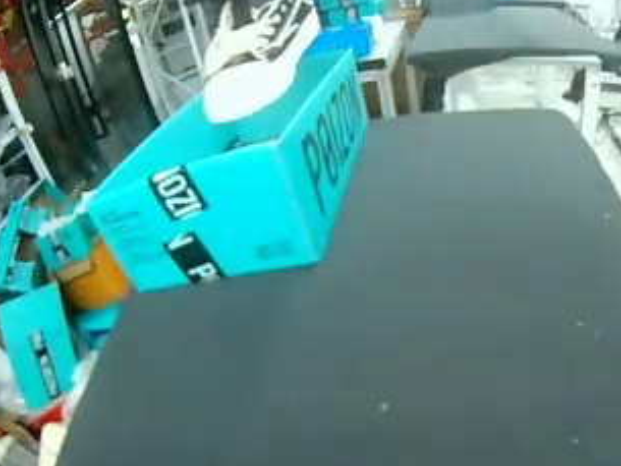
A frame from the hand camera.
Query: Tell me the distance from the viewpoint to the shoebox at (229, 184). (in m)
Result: ~0.451m.
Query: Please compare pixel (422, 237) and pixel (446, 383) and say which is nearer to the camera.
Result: Pixel (446, 383).
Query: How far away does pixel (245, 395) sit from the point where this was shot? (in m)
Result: ~0.382m.
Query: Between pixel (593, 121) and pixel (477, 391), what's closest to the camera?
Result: Pixel (477, 391).
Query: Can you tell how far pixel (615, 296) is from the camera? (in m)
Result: ~0.331m.
